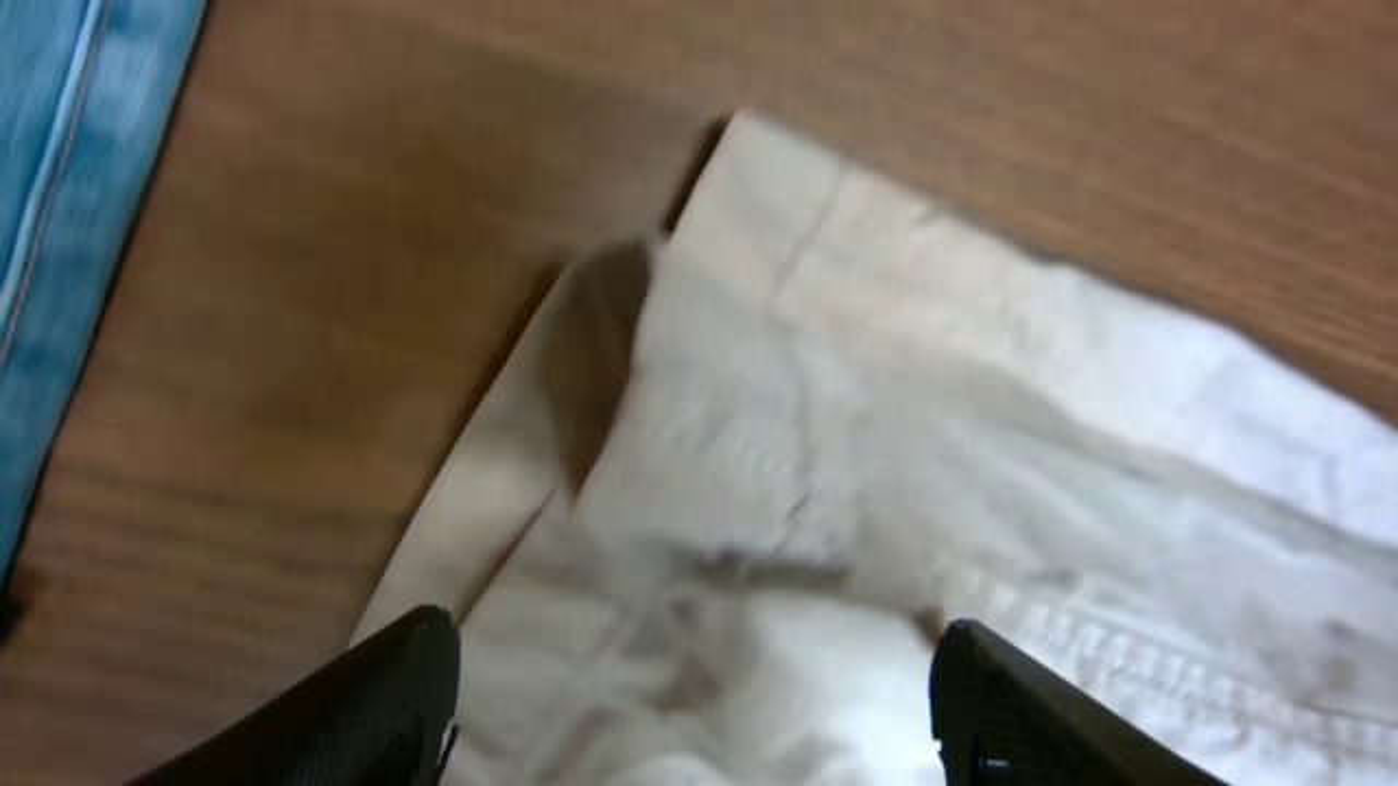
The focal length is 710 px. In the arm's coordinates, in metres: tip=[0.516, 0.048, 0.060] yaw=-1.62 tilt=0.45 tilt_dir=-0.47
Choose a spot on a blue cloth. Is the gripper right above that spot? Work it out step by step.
Blue cloth: at (95, 53)
Going straight down, the gripper lands at: (640, 534)
Error right in the picture ≈ -0.100 m
Error up in the picture ≈ 0.092 m
Picture right, in the arm's axes = (cos(yaw), sin(yaw)) = (cos(-1.62), sin(-1.62)) = (-0.049, -0.999)
Picture up, in the arm's axes = (-sin(yaw), cos(yaw)) = (0.999, -0.049)
Move = error right * picture right + error up * picture up = -0.100 * (-0.049, -0.999) + 0.092 * (0.999, -0.049) = (0.097, 0.095) m
Target = tip + move = (0.516, 0.048) + (0.097, 0.095) = (0.613, 0.143) m
Length of the move = sqrt(0.097^2 + 0.095^2) = 0.136 m
Lined up (within 0.02 m)? 0.136 >= 0.02, so no
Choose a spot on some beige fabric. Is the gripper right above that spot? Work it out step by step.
Beige fabric: at (933, 429)
Going straight down, the gripper lands at: (640, 534)
Error right in the picture ≈ 0.072 m
Error up in the picture ≈ 0.023 m
Picture right, in the arm's axes = (cos(yaw), sin(yaw)) = (cos(-1.62), sin(-1.62)) = (-0.049, -0.999)
Picture up, in the arm's axes = (-sin(yaw), cos(yaw)) = (0.999, -0.049)
Move = error right * picture right + error up * picture up = 0.072 * (-0.049, -0.999) + 0.023 * (0.999, -0.049) = (0.019, -0.073) m
Target = tip + move = (0.516, 0.048) + (0.019, -0.073) = (0.535, -0.025) m
Length of the move = sqrt(0.019^2 + (-0.073)^2) = 0.075 m
Lined up (within 0.02 m)? 0.075 >= 0.02, so no
